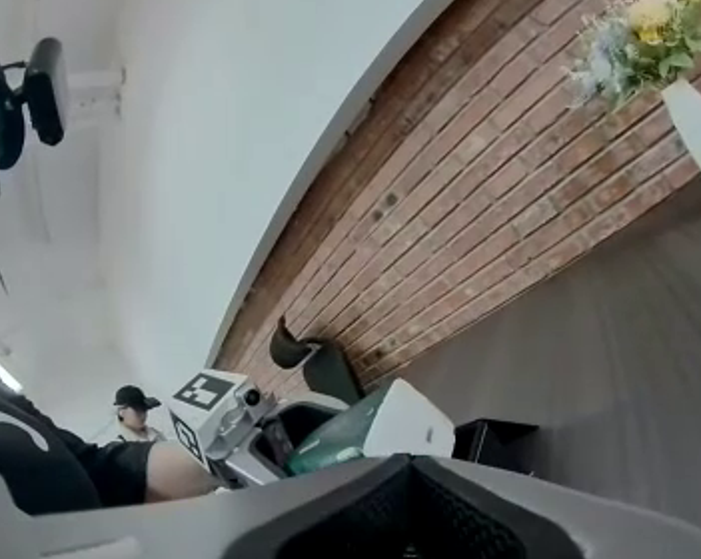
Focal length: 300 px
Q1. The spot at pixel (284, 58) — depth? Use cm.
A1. 75.4 cm

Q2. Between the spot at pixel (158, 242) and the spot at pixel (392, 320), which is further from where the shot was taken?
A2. the spot at pixel (158, 242)

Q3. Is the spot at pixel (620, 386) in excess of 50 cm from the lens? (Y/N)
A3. N

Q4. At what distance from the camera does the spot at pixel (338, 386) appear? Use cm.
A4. 103.4 cm

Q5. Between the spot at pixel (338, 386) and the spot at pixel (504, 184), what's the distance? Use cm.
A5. 82.7 cm

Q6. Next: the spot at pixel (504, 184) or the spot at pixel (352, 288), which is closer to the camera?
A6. the spot at pixel (504, 184)

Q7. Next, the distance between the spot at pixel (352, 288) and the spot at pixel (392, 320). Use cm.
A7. 17.8 cm

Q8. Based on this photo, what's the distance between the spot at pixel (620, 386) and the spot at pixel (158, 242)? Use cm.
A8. 190.8 cm

